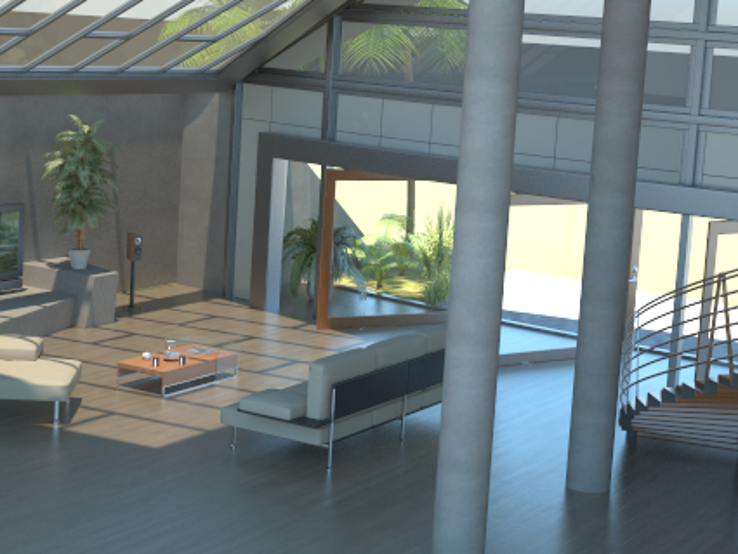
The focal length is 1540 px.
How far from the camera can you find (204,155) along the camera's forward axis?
20.8 m

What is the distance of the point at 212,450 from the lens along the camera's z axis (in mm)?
13520

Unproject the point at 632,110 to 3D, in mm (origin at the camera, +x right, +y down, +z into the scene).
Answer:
(2144, -1354, 12407)

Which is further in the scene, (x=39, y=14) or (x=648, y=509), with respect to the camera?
(x=39, y=14)

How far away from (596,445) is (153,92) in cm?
855

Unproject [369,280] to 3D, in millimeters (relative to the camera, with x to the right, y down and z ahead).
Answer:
(4, 41, 19141)

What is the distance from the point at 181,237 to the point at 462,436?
1109 cm

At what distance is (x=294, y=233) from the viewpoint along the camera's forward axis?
68.4ft

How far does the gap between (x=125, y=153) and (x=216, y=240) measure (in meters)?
1.71

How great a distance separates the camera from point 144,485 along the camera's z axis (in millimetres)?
12451

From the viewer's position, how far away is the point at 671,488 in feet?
43.2

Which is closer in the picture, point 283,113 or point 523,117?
point 523,117

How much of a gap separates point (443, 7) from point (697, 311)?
6371 millimetres

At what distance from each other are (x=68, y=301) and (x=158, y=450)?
16.7 ft

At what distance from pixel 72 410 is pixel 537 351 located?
18.7 feet

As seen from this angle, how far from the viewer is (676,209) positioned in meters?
16.1

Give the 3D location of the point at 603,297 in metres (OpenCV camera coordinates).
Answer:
(1.93, 0.17, 12.64)

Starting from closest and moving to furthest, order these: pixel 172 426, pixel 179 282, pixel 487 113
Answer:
pixel 487 113 < pixel 172 426 < pixel 179 282

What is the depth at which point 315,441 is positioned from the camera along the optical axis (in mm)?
13121

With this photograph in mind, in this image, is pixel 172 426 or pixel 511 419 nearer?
pixel 172 426

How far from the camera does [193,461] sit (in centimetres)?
1318

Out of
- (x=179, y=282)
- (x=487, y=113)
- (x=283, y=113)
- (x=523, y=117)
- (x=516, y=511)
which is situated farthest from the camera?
(x=179, y=282)

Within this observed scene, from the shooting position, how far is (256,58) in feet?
63.2
